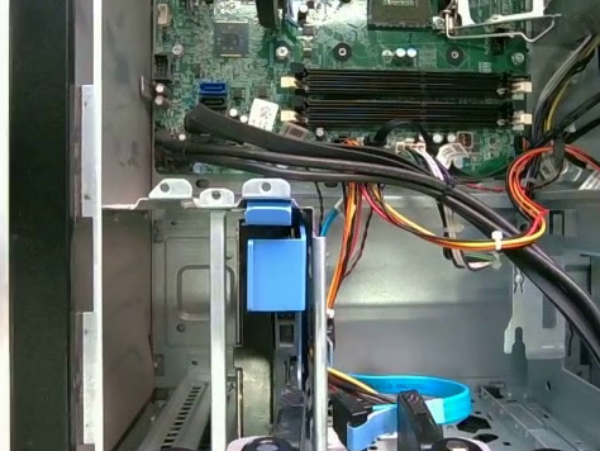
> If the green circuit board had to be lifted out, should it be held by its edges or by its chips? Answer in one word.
Edges
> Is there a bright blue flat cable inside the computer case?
Yes, there is.
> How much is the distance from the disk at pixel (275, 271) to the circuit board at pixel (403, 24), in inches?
roughly 8.4 inches
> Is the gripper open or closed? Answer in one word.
Open
